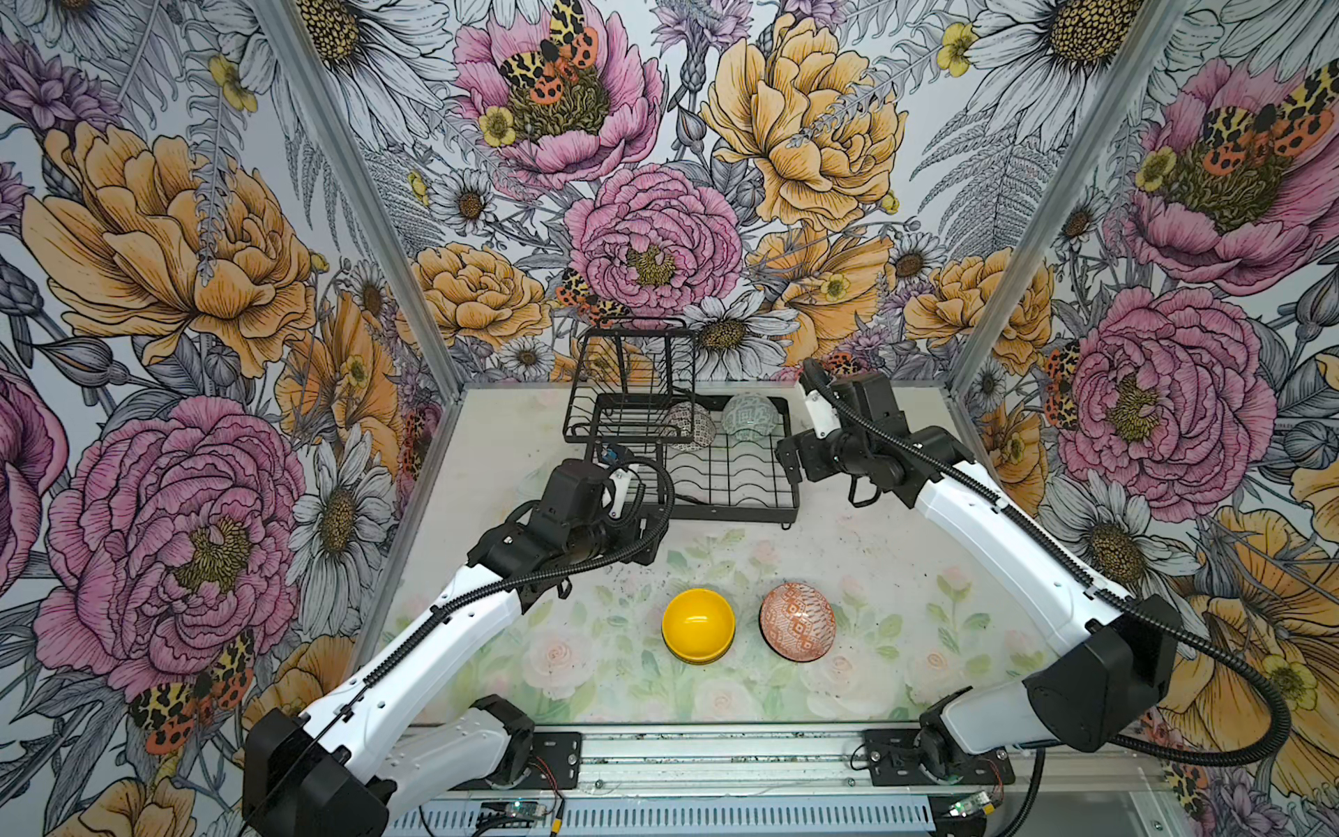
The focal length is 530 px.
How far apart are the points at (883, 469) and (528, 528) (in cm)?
39.2
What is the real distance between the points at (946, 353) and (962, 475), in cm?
82.3
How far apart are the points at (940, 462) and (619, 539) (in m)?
0.392
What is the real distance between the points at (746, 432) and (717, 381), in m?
0.198
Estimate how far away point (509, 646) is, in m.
0.862
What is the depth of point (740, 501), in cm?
101.2
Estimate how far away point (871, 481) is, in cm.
60.2
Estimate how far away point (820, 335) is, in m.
1.177
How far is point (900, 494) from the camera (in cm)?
57.2
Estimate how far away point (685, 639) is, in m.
0.831
